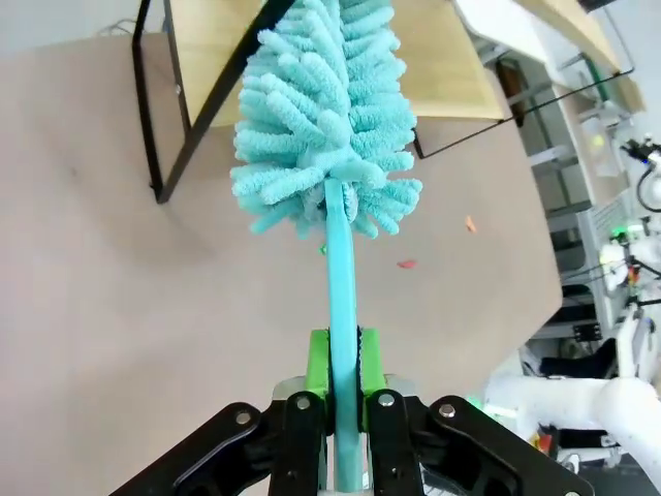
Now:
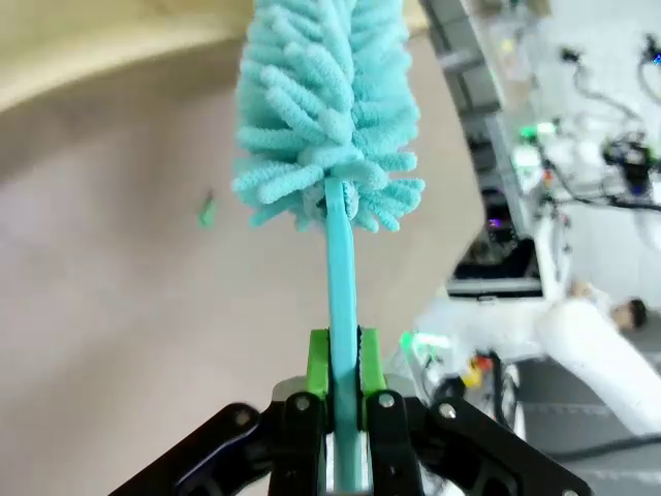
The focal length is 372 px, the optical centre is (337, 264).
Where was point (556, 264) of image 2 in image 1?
[636, 364]
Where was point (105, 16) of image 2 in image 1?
hidden
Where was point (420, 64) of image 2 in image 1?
[509, 157]
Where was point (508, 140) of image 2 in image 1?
[597, 237]
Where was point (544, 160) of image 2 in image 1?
[629, 256]
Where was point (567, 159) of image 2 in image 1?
[651, 258]
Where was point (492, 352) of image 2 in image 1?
[552, 426]
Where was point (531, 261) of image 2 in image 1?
[613, 362]
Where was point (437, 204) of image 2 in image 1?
[514, 281]
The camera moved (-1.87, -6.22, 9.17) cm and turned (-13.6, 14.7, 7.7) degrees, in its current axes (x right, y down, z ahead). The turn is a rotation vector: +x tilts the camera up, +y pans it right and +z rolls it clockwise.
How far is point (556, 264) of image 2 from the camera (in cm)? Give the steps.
Match in image 1: (636, 364)
Lens distortion: too large to triangulate
Depth ≈ 189.4 cm
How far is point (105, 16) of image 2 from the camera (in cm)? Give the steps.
Match in image 1: hidden, so can't triangulate
Depth ≈ 23.0 cm
